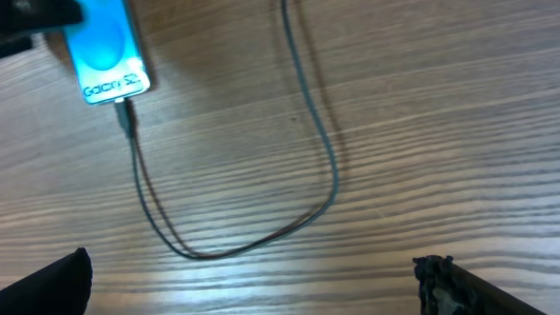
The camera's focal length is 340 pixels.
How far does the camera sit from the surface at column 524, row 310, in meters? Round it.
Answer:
0.07m.
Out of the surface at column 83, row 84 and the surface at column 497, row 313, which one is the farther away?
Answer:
The surface at column 83, row 84.
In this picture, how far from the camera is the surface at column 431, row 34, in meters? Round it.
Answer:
0.24m.
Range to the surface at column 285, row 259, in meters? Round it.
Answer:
0.31m.
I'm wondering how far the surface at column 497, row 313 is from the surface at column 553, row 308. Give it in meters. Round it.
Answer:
0.27m.
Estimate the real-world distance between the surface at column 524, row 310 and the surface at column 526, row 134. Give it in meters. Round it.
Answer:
0.22m.
